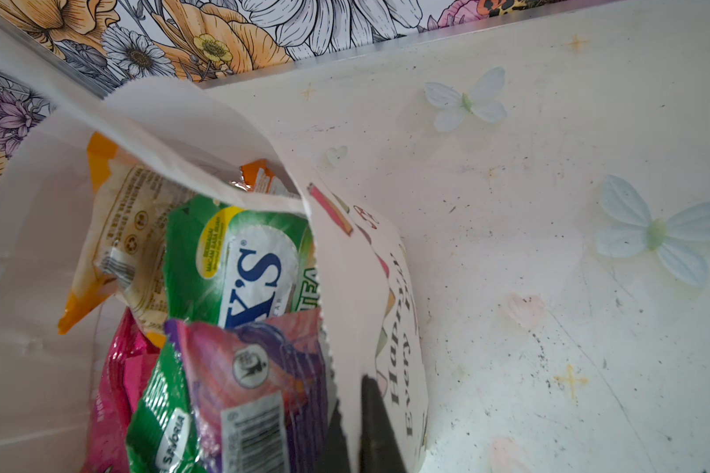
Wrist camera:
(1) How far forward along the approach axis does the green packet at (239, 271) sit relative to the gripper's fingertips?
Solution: 4.9cm along the approach axis.
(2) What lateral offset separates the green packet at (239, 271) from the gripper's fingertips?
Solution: Best guess: 5.2cm to the left.
